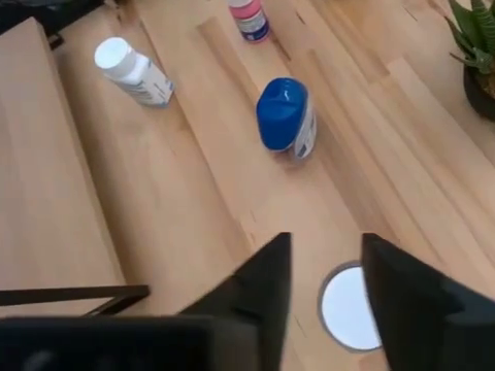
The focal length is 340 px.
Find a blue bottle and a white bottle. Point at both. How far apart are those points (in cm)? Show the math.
Blue bottle: at (284, 109), depth ≈ 28.6 cm
White bottle: at (130, 70), depth ≈ 36.3 cm
Gap in the image plane ≈ 18.1 cm
Depth gap = 36.3 - 28.6 = 7.7 cm
Total distance = sqrt(gap in the image plane^2 + depth gap^2) = sqrt(18.1^2 + 7.7^2) = 19.7 cm
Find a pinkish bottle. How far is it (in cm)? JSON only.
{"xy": [242, 15], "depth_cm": 38.0}
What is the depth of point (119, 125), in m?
0.428
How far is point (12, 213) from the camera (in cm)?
36.6
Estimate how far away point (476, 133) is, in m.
0.344
